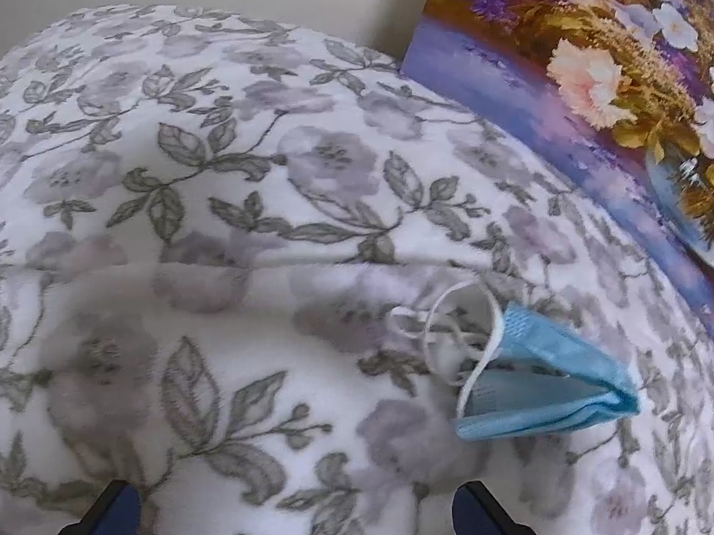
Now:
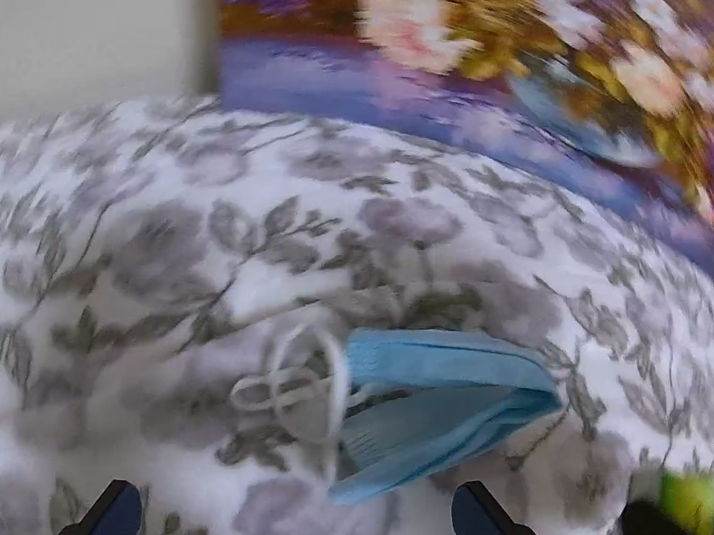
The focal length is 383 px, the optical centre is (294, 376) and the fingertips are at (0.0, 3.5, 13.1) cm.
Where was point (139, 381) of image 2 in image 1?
[308, 274]
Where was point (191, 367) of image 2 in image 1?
[360, 279]
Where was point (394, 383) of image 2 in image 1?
[532, 354]
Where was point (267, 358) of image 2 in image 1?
[423, 298]
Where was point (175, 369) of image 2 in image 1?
[346, 276]
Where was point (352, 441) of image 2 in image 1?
[478, 389]
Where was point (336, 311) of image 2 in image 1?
[484, 282]
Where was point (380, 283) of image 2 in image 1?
[514, 276]
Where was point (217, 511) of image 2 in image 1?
[346, 412]
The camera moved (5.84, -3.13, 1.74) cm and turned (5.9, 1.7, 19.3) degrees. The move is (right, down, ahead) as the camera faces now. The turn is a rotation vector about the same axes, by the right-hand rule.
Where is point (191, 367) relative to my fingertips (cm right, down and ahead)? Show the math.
In image 1: (360, 279)
Lens distortion: small
With the camera's turn undone = (360, 279) rotated by (-5.9, -1.7, -19.3) degrees = (319, 306)
Disparity in x = 319 - 191 = 128 px
Pixels from centre = 319 - 294 = 25 px
Depth = (focal length · move right - pixels from centre · move ahead) / disparity = (383 · 5.84 - 25 · 1.74) / 128 = (2236.72 - 43.5) / 128 = 2193.22 / 128 = 17.1 cm
Right of the camera = (x - centre x) · depth / focal length = (191 - 294) · 17.1 / 383 = -4.6 cm
Down from the camera = (y - centre y) · depth / focal length = (367 - 376) · 17.1 / 383 = -0.4 cm
From the fingertips = (right, down, depth) - fingertips = (-4.6, -0.4, 17.1) - (0.0, 3.5, 13.1) = (-4.6, -3.9, 4.0) cm
Would closing now pinch that exact spot? no
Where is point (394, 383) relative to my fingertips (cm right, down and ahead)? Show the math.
In image 1: (532, 354)
Lens distortion: too large to triangulate
Estimated depth ≈ 13.2 cm
Right of the camera ≈ 3.6 cm
Down from the camera ≈ 0.3 cm
From the fingertips = (right, down, depth) - fingertips = (3.6, 0.3, 13.2) - (0.0, 3.5, 13.1) = (3.6, -3.2, 0.1) cm
Would closing now pinch that exact spot? no
